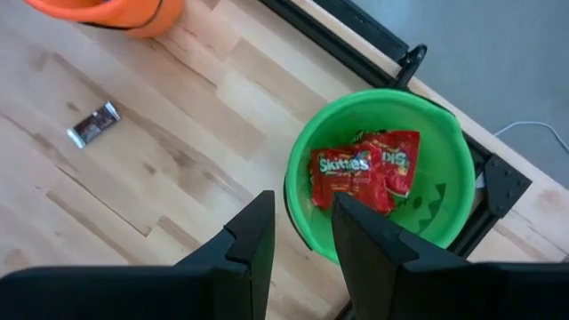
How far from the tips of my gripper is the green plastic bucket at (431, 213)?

23.6 centimetres

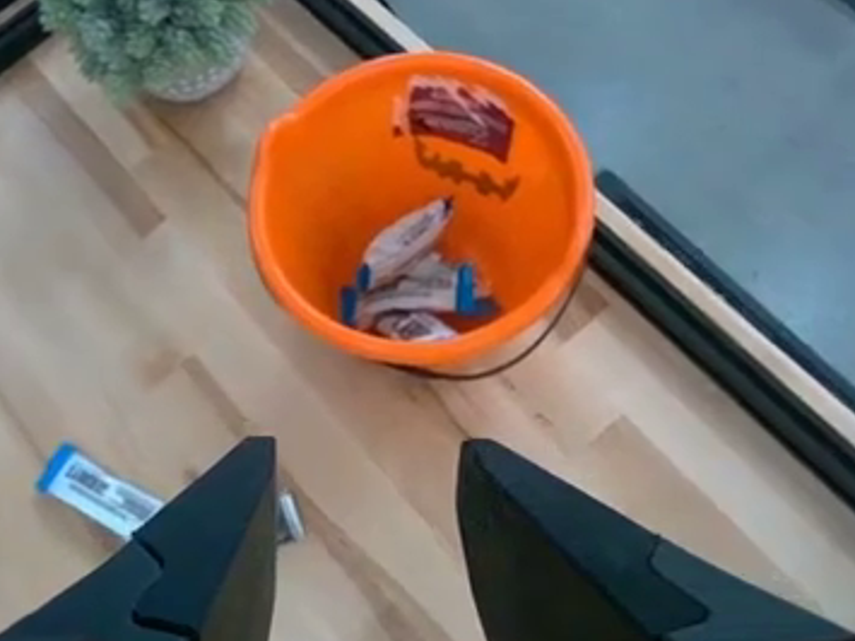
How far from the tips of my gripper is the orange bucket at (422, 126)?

37.6 centimetres

